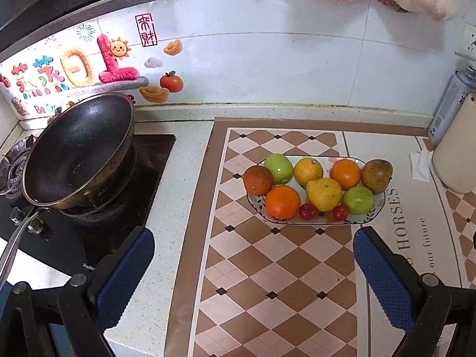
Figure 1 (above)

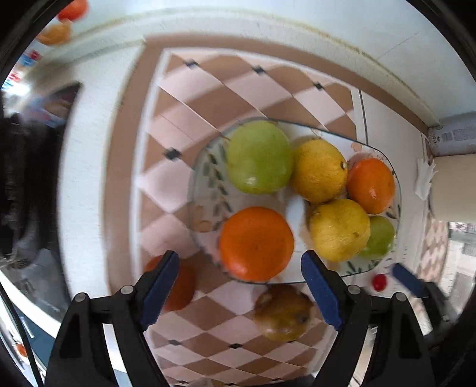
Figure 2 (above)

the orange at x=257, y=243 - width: 62 millimeters
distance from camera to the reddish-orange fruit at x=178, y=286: 137 millimeters
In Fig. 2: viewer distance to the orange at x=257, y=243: 133 millimeters
